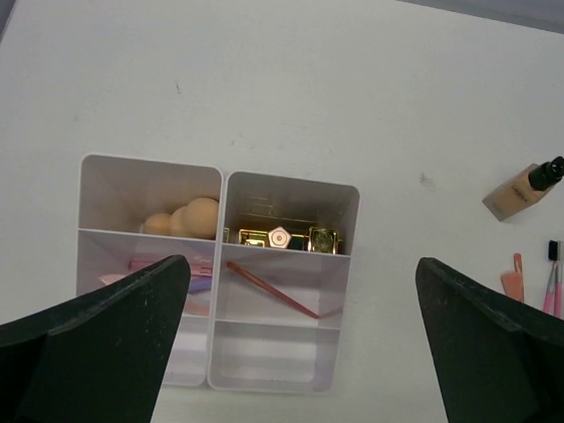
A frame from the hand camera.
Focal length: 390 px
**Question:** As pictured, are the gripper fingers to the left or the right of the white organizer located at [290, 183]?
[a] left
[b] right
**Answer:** [b] right

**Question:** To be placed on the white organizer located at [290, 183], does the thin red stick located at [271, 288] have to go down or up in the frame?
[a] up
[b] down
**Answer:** [a] up

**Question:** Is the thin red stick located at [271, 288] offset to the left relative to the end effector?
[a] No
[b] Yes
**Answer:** [b] Yes

